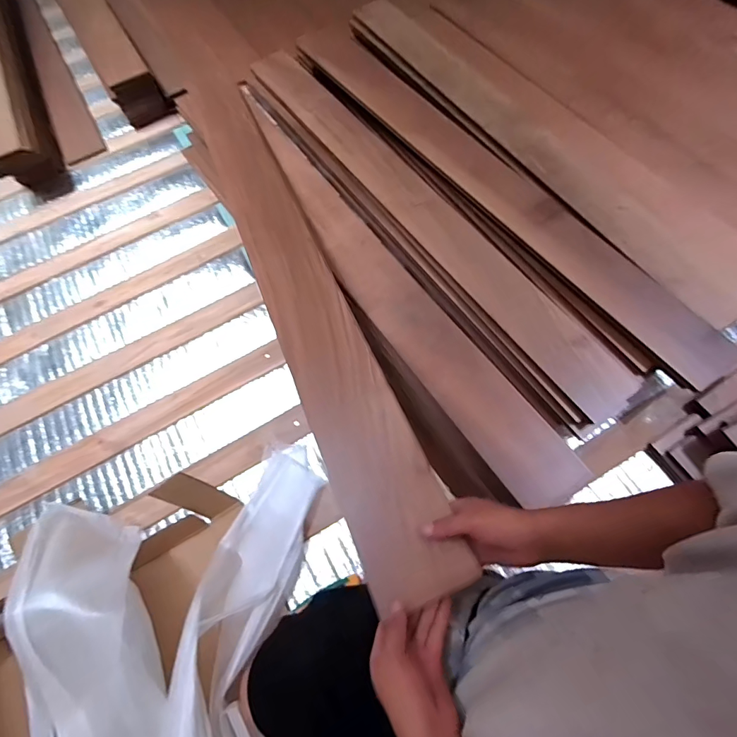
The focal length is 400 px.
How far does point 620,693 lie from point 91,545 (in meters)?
0.802

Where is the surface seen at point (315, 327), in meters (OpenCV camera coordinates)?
(-0.092, -0.071, 0.691)

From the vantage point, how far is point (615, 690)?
0.818 ft

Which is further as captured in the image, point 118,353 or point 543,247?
point 118,353

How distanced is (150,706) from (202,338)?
75.4cm

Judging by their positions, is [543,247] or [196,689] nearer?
[196,689]

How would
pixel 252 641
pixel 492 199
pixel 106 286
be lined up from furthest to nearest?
pixel 106 286
pixel 492 199
pixel 252 641

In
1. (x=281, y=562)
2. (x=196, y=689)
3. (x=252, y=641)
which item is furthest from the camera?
(x=281, y=562)

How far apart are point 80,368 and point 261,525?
0.640 meters

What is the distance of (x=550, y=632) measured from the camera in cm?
37.5

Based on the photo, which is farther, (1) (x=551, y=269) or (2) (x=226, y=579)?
(1) (x=551, y=269)

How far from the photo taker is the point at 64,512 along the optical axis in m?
0.729

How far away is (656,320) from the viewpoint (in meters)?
0.781

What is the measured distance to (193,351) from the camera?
1047mm

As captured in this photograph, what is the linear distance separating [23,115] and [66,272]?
469mm

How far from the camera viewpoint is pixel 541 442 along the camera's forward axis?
0.714m

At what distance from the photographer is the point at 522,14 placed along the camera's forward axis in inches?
57.12

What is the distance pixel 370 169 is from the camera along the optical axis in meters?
1.084

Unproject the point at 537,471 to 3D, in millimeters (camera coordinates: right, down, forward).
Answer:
(293, 179, 695)

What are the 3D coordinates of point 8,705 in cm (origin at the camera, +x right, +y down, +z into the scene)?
(-61.7, 57.8, 68.8)

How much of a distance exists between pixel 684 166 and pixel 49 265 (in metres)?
1.799

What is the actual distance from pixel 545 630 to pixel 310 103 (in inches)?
54.70

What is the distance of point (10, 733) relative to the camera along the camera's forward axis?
0.672 m
